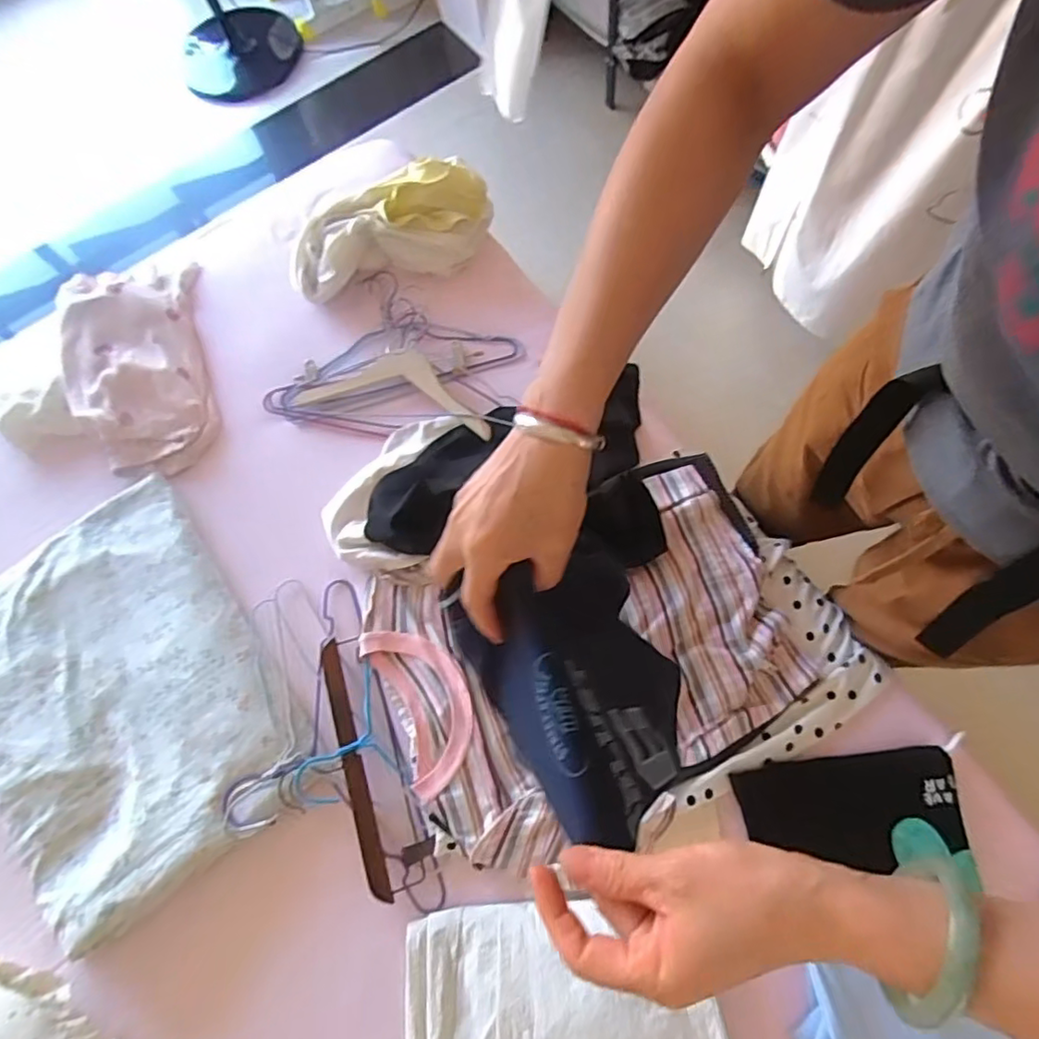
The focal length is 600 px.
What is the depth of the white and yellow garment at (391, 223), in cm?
95.4
